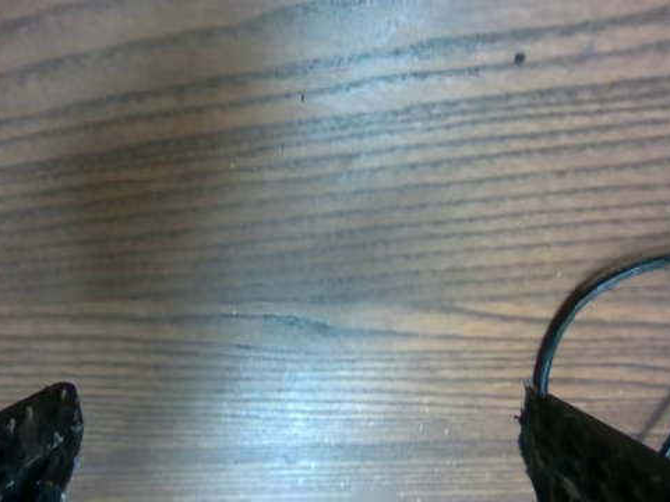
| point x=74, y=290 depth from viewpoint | 17 centimeters |
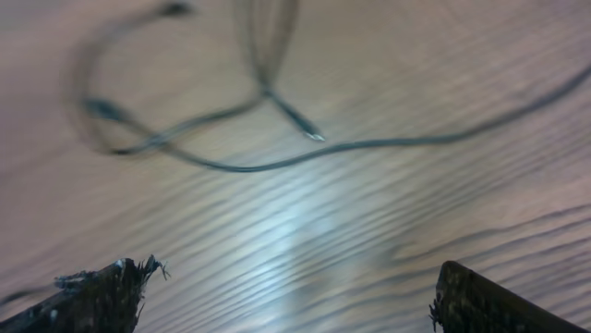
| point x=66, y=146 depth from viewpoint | 28 centimeters |
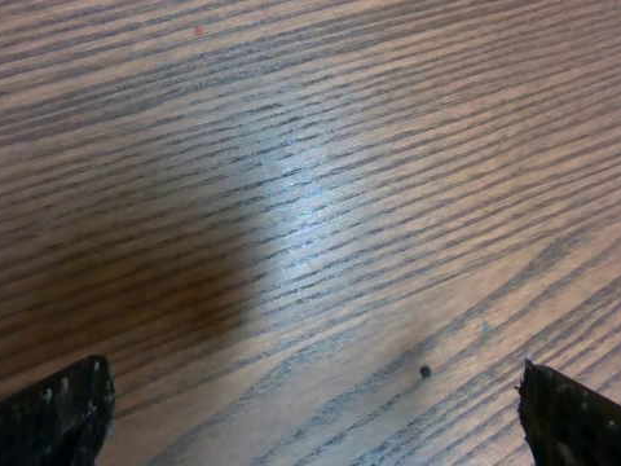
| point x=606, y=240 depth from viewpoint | 15 centimeters |
